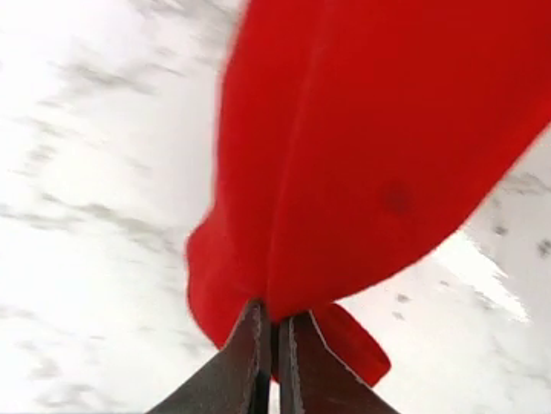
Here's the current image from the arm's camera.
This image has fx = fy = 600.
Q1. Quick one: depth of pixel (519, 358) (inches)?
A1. roughly 13.5 in

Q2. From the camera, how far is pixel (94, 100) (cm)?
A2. roughly 43.4 cm

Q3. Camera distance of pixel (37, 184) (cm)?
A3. roughly 46.3 cm

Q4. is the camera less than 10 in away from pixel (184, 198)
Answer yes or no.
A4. no

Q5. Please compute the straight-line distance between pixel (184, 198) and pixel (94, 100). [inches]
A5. roughly 3.9 in

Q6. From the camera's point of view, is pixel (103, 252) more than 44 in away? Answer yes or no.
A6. no

